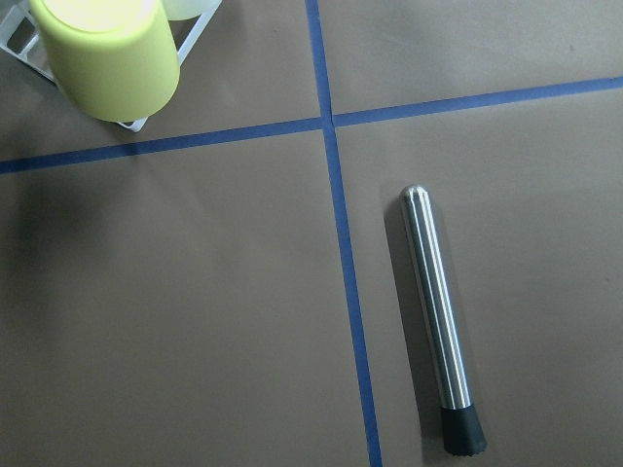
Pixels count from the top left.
Give me the range from the camera to point (607, 140). Round it. -> Around 37 cm
how far point (549, 352) from point (369, 134)
Round it. -> Around 23 cm
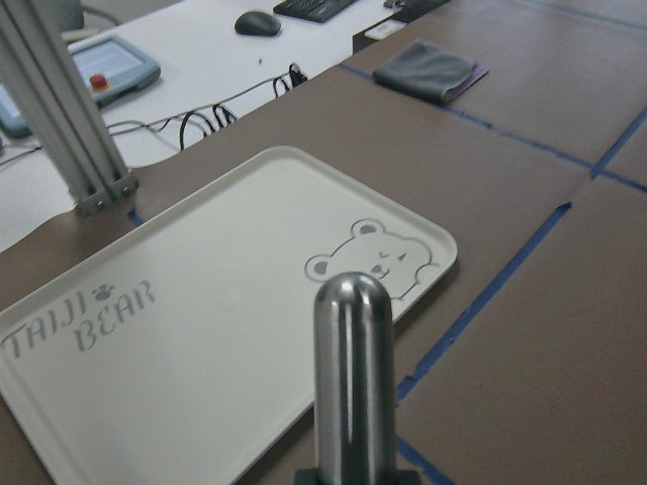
Give me the range from the camera to point (540, 224). Round it. -> Around 43 cm
how far point (10, 79) from point (38, 253)
Round it. -> Around 16 cm
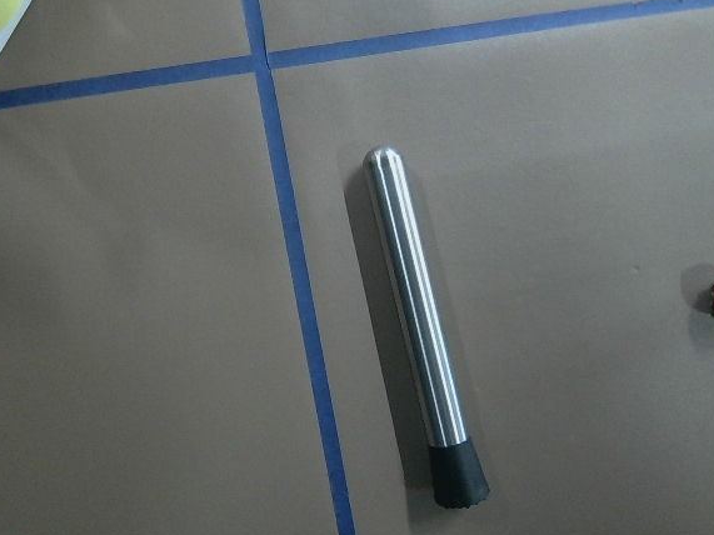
Give me the range from the camera to point (669, 264). Round it. -> Around 37 cm
how far point (349, 178) from point (85, 74)
Round it. -> Around 16 cm
